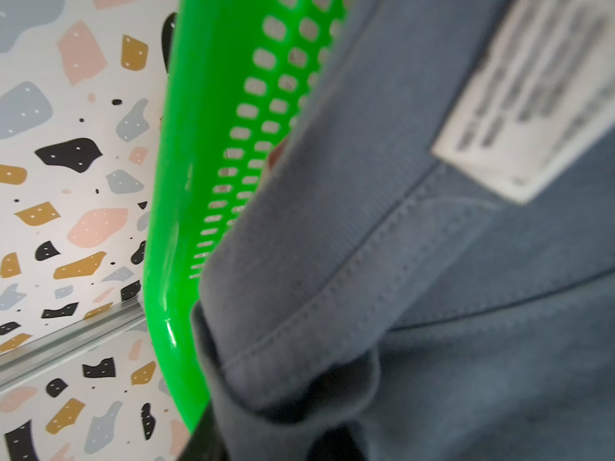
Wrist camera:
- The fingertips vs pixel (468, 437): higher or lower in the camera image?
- Higher.
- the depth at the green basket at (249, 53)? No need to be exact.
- 0.07 meters.
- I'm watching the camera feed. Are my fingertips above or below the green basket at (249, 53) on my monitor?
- Below.
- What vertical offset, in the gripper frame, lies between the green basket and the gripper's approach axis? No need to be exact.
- Up by 0.10 meters.
